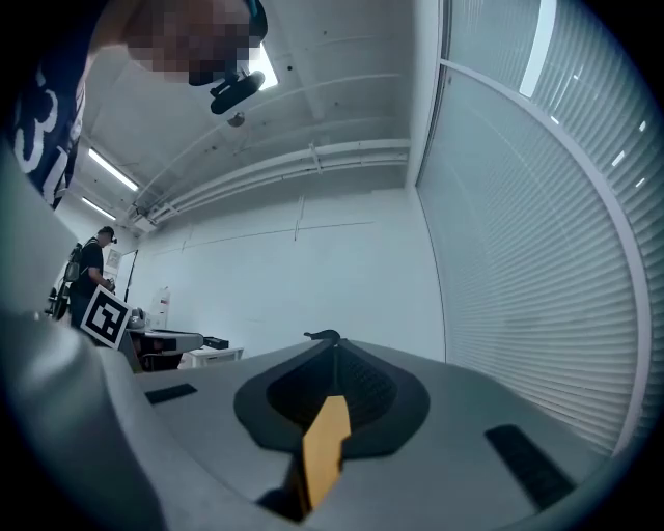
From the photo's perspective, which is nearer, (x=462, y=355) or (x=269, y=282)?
(x=462, y=355)

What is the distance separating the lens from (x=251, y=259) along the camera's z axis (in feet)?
5.945

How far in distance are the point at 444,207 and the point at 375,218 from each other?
31.87 inches

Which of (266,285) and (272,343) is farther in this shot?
(266,285)

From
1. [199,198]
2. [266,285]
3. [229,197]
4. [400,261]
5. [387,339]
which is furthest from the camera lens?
[229,197]

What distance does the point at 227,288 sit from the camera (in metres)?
1.758

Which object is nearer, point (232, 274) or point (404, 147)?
point (404, 147)

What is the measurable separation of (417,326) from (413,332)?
0.063 meters

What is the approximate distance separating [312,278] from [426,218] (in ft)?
3.981

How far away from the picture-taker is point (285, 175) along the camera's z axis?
5.566 ft

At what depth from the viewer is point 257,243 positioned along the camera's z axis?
188.0cm

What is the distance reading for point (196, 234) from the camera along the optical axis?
2.312 meters

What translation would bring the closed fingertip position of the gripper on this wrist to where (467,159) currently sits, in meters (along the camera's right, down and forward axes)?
(0.680, -0.597, 0.464)

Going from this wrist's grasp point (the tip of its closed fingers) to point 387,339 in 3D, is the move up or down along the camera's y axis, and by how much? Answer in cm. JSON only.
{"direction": "down", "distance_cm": 58.3}

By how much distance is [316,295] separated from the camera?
1504 millimetres

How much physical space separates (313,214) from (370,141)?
1.025m

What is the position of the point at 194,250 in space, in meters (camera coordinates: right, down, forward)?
(-2.454, -0.256, 2.178)

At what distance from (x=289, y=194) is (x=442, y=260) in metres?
2.021

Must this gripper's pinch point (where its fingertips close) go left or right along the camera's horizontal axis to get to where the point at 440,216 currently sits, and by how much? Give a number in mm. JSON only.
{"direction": "right", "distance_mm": 763}

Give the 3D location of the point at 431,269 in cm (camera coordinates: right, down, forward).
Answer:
(77.4, 3.2, 116.5)

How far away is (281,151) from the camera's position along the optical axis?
6.569ft

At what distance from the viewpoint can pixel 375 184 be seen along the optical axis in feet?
6.006

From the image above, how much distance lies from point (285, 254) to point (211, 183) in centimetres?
161.5

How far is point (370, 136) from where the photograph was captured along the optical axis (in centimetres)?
170.6

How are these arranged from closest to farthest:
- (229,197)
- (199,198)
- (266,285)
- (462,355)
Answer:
(462,355)
(266,285)
(199,198)
(229,197)

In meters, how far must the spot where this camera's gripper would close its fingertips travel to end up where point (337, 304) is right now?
1.362

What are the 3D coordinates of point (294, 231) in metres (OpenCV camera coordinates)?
(-0.499, -0.399, 1.816)
